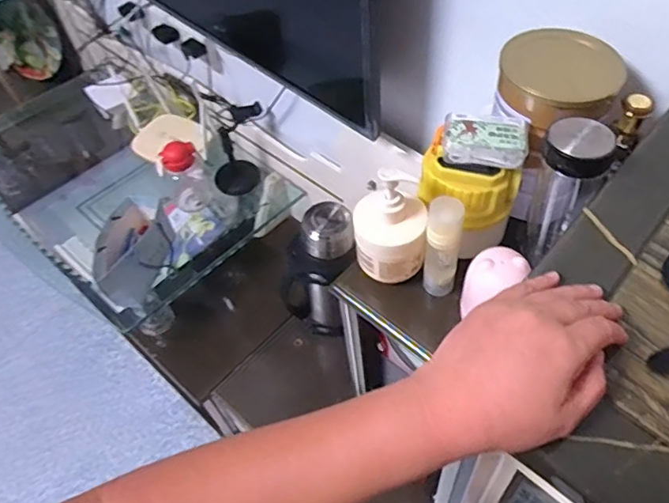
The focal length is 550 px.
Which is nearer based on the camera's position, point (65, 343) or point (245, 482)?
point (245, 482)

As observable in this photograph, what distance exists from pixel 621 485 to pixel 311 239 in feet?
2.52

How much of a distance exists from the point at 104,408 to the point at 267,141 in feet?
2.92

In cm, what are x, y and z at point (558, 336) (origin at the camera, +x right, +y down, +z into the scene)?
(14.2, 5.4, 33.8)

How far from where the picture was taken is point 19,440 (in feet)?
5.20

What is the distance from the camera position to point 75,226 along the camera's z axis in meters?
1.76

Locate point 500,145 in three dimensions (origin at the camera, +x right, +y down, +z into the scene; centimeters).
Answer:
(16.4, -10.5, 52.1)

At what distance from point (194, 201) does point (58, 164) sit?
980 mm

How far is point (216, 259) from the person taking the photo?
4.210ft

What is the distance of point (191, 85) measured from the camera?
1362 mm

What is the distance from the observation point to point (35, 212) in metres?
1.68

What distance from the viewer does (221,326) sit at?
1.56 meters

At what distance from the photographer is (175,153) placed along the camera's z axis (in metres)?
1.24

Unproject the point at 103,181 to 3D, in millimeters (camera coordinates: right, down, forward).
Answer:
(-684, -212, 1708)

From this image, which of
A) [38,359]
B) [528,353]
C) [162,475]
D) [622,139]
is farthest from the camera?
[38,359]

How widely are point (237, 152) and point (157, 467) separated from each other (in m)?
1.15

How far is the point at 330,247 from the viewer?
1050mm

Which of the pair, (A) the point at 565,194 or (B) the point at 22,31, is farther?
(B) the point at 22,31

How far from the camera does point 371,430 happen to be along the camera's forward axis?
13.72 inches

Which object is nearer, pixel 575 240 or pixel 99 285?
pixel 575 240

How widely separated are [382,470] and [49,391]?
157.7cm

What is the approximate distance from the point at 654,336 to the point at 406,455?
8.33 inches

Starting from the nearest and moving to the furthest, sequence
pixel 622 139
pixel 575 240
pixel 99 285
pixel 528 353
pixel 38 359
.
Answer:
1. pixel 528 353
2. pixel 575 240
3. pixel 622 139
4. pixel 99 285
5. pixel 38 359
